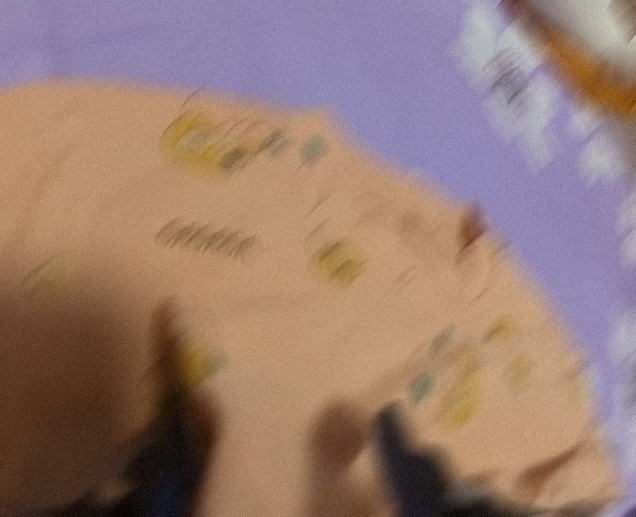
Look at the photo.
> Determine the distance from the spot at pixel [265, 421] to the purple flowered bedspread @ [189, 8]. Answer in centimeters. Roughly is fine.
approximately 20 centimetres
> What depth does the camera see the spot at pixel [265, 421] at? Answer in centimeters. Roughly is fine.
approximately 11 centimetres
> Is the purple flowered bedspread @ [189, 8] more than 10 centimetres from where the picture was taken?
yes
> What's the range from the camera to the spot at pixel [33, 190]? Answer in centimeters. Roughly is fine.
approximately 10 centimetres
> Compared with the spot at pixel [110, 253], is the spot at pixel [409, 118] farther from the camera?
yes
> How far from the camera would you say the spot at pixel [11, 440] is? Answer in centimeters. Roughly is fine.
approximately 7 centimetres
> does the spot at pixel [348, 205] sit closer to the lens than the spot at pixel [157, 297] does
no
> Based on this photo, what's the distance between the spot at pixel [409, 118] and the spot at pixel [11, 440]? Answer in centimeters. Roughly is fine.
approximately 27 centimetres
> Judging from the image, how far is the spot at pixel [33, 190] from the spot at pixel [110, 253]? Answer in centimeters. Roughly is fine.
approximately 3 centimetres
